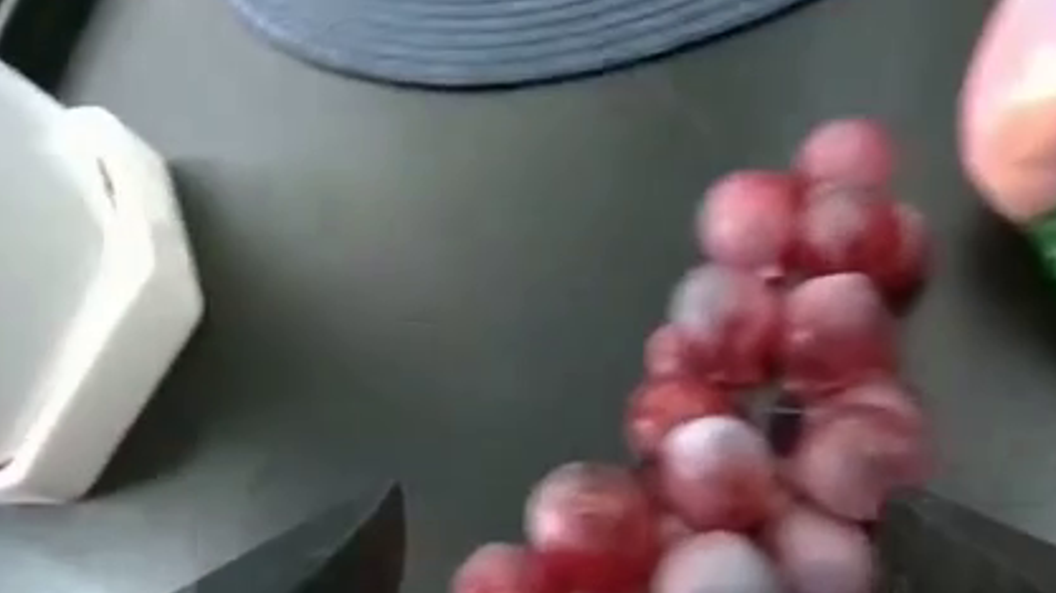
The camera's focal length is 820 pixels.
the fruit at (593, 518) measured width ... 2.0 centimetres
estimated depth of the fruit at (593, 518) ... 12.3 centimetres
